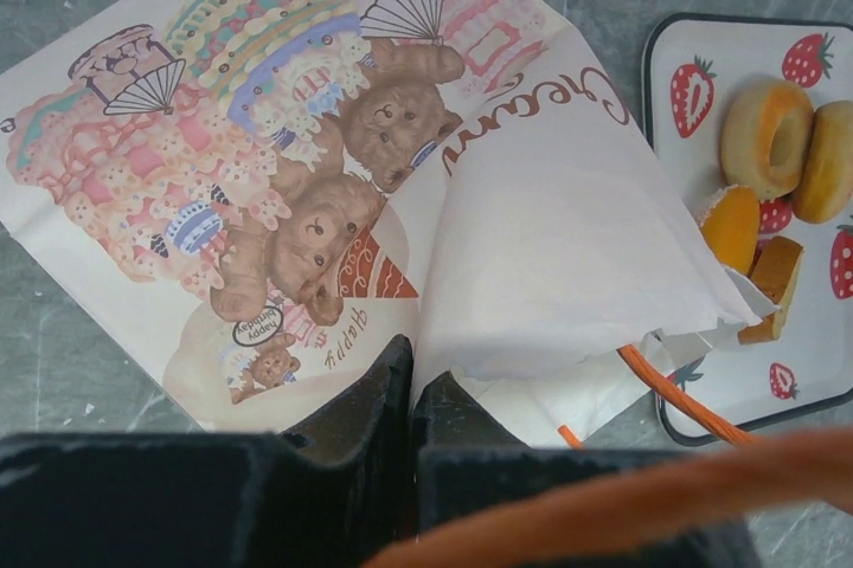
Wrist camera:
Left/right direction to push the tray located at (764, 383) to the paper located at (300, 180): left.
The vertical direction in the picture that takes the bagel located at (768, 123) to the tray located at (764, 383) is down.
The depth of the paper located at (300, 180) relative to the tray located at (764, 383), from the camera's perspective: closer.
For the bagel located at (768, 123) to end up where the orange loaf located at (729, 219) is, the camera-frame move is 0.043 m to the left, 0.079 m down and 0.020 m back.
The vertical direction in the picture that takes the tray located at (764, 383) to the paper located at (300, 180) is up.
